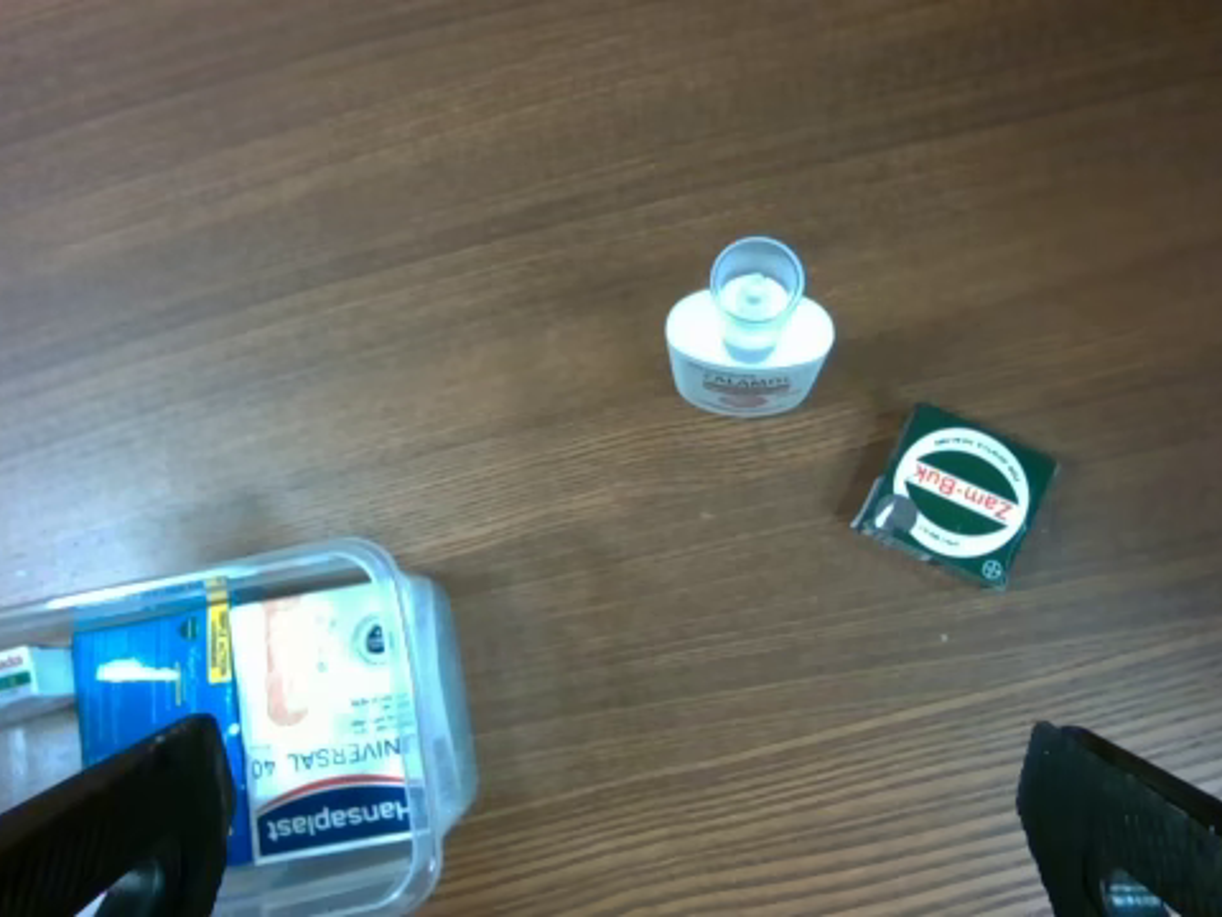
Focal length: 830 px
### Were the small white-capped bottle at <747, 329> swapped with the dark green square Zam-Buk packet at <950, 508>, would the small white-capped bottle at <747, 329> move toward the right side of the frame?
yes

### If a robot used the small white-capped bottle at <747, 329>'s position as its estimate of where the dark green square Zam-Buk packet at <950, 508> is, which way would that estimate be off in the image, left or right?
left

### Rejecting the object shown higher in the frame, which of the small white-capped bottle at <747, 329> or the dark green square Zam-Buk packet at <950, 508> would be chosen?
the dark green square Zam-Buk packet

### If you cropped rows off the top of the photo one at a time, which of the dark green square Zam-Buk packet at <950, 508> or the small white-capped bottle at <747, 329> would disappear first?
the small white-capped bottle

